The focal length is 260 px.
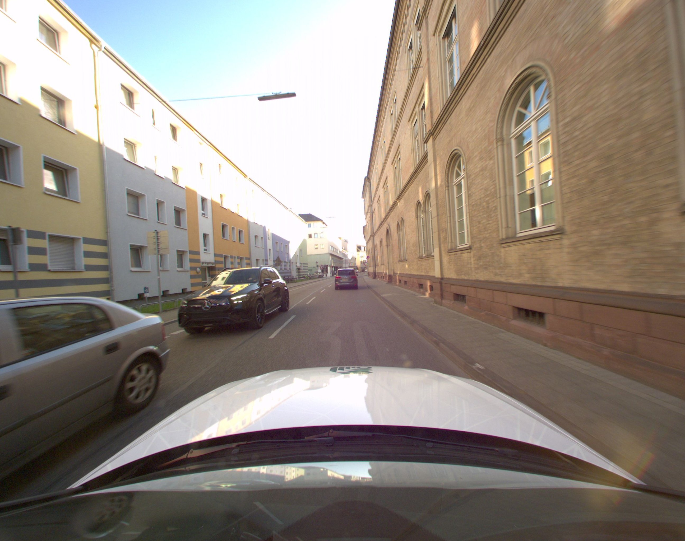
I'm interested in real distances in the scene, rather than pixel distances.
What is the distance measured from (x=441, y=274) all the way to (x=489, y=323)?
3288 millimetres

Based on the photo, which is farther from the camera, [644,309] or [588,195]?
[588,195]

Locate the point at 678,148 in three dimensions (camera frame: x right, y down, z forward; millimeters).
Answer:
(3145, -1132, 2433)

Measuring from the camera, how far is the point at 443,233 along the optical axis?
8571 mm

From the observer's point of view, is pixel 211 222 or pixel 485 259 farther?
pixel 211 222

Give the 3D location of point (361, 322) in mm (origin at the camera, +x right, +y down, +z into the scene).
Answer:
(409, 1509, 7302)

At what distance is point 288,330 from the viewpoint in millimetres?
6547

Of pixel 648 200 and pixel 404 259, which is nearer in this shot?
pixel 648 200

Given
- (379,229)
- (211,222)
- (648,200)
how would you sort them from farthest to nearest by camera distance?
(379,229) → (211,222) → (648,200)

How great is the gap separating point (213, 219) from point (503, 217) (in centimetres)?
2122

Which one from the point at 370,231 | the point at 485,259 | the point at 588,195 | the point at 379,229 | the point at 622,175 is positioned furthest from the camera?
the point at 370,231

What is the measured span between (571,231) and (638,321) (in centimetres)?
137

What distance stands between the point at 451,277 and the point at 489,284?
2.23 meters

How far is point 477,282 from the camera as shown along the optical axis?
6367 mm

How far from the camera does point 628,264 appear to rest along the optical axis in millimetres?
2919

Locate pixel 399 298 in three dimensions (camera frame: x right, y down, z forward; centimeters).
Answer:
(235, 131, 1162)

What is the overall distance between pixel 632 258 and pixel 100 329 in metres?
5.78

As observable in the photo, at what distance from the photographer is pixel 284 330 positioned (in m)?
6.56

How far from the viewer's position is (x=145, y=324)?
3.09 meters

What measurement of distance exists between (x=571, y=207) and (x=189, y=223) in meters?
20.0

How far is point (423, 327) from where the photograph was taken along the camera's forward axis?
19.7 ft

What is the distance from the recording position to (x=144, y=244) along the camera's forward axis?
44.8 feet

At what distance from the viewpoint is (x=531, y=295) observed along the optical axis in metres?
4.43
